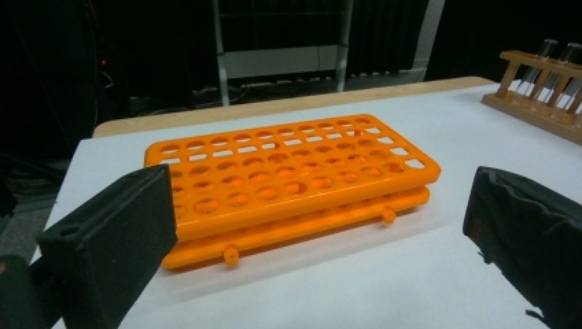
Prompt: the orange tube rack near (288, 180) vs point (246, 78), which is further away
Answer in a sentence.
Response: Of the orange tube rack near (288, 180) and point (246, 78), the one sitting further away is point (246, 78).

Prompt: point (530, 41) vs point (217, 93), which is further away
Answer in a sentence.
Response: Of point (530, 41) and point (217, 93), the one sitting further away is point (217, 93).

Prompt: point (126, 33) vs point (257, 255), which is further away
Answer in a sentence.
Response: Of point (126, 33) and point (257, 255), the one sitting further away is point (126, 33).

